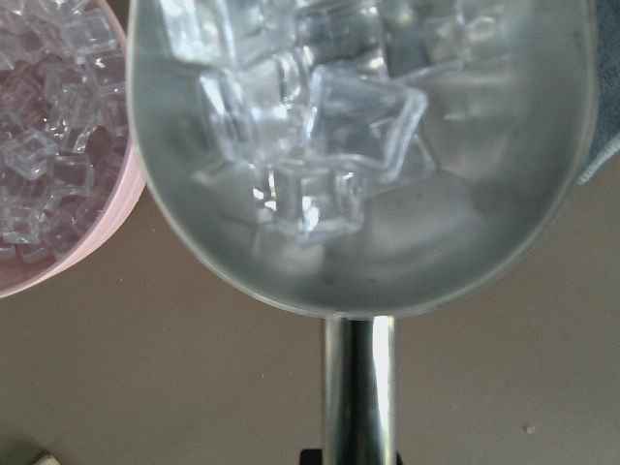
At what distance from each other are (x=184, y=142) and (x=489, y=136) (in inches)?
2.89

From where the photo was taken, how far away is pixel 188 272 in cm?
32.4

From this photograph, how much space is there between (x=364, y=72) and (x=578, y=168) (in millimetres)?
131

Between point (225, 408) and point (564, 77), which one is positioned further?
point (225, 408)

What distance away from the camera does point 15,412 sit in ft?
1.09

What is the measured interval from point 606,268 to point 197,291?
0.935 ft

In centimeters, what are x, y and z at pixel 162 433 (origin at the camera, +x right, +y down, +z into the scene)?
(-10.8, 14.6, 32.3)

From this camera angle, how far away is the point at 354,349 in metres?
0.09

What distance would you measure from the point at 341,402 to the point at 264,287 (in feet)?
0.10

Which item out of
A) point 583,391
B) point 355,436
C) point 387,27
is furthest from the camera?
point 583,391

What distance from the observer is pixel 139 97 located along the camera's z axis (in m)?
0.11

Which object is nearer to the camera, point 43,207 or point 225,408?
point 43,207

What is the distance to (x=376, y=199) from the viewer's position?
0.352ft

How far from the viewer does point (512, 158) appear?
10.5 centimetres

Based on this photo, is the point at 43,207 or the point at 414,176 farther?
the point at 43,207

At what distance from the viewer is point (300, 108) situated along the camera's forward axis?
110mm

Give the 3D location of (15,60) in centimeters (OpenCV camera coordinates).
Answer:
(-18.4, -10.6, 27.7)

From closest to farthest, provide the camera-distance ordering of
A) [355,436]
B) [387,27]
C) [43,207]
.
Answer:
[355,436]
[387,27]
[43,207]

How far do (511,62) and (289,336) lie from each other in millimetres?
249

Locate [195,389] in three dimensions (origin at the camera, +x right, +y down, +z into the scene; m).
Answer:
(-0.083, 0.114, 0.322)

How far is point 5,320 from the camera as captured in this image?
0.33 m

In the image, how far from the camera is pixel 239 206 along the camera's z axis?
106 mm

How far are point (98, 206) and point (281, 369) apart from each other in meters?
0.16
